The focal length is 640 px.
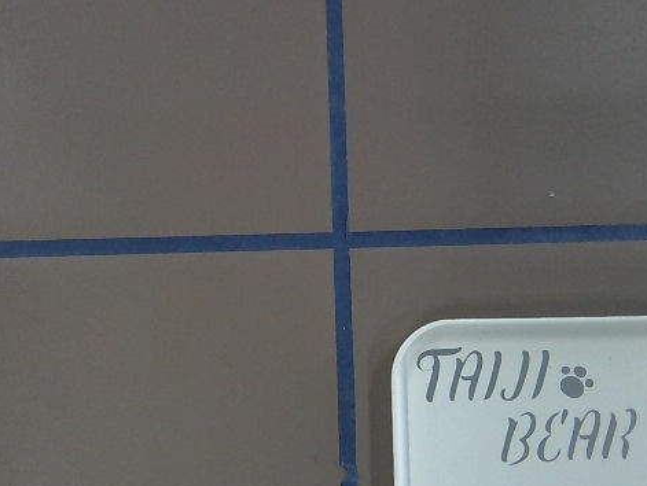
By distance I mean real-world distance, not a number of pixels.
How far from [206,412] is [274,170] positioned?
0.490 ft

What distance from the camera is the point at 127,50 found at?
0.39 meters

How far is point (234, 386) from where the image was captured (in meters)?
0.37

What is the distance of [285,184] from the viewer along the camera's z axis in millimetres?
386

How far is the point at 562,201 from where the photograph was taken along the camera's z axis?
1.305 feet

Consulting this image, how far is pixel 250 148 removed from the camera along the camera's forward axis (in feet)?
1.27

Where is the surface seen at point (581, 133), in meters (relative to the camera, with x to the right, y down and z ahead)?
(0.157, -0.066, 0.403)

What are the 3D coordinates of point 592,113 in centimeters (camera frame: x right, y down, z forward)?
(16.4, -7.9, 40.4)

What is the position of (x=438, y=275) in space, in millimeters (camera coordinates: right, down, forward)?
(69, 19, 388)

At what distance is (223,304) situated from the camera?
1.234ft

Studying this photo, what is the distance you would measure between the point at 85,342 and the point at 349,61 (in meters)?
0.23

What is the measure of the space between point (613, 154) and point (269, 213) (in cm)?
21.2

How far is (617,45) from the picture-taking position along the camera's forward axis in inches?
16.13

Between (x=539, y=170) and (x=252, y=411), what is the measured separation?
22.5 cm

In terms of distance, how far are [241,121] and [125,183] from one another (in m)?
0.08

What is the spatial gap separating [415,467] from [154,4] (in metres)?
0.32

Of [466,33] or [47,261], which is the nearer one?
[47,261]

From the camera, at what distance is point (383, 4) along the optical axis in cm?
40.1

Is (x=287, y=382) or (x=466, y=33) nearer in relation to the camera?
(x=287, y=382)

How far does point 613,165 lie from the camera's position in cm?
40.2
